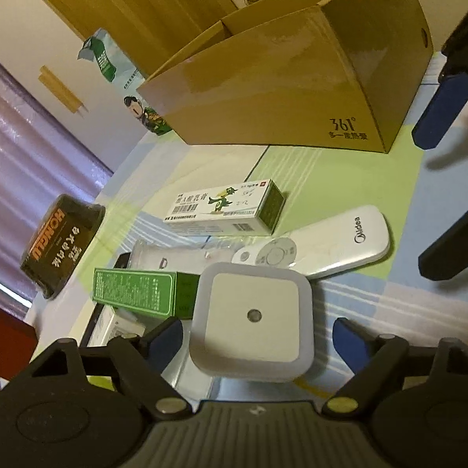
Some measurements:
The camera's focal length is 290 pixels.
Quick one: in the image, is the barcode box at pixel <245, 208> right of the big cardboard box at pixel <328, 73> or left of it? Answer: left
left or right: which way does the white remote go to reach the barcode box at pixel <245, 208>? Answer: left
To get the barcode box at pixel <245, 208> onto the big cardboard box at pixel <328, 73>, is the required image direction down or up? Answer: up
Hey, can you tell me if the barcode box at pixel <245, 208> is narrower than 6 centimetres? (yes/no) Answer: yes
